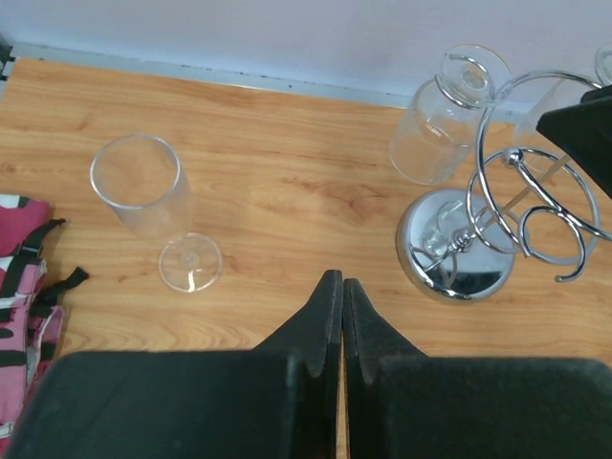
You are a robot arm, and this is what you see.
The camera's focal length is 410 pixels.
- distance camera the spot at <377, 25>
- 49 cm
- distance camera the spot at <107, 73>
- 54 cm
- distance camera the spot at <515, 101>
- 58 cm
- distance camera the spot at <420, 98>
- 32 cm
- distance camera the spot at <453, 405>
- 3 cm
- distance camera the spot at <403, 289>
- 47 cm
